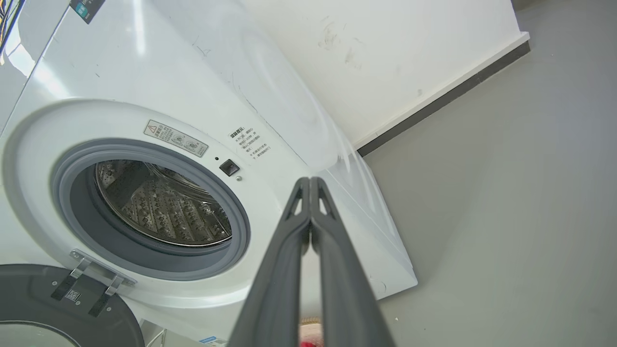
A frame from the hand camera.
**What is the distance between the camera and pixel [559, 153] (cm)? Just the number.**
52.3

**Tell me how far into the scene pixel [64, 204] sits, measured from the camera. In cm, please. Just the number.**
39.5

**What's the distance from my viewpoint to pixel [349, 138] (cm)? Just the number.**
100.4

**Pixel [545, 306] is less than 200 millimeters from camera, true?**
No

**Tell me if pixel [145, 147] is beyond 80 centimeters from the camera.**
No

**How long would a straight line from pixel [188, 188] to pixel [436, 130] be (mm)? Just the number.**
933

